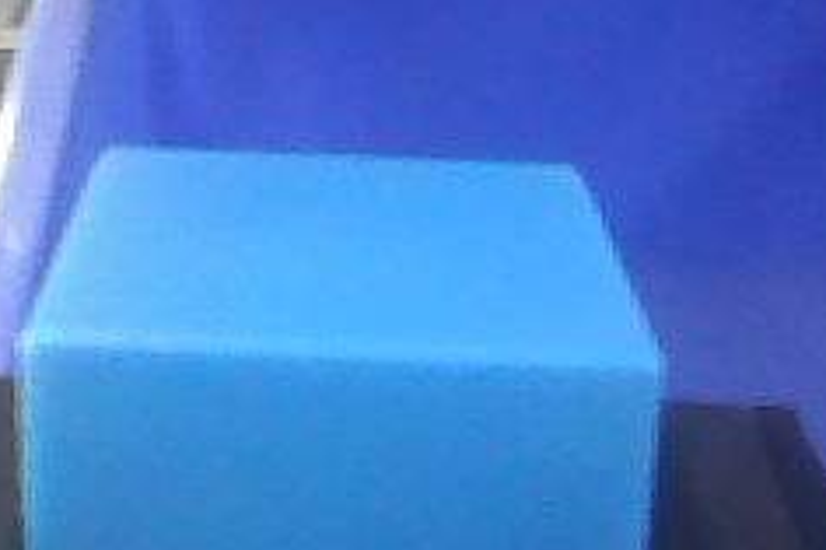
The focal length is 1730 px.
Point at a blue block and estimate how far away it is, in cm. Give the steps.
Position in the image: (344, 394)
Endpoints: (31, 507), (647, 528)
Size in pixels = sqrt((647 - 31)^2 + (528 - 507)^2) = 616 px
True size ≈ 3.5 cm
Distance from the camera = focal length * true size / size in pixels = 1730 * 3.5 / 616 = 9.8 cm
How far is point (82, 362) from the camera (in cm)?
9.6
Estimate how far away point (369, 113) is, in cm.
67.2
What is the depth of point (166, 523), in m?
0.10
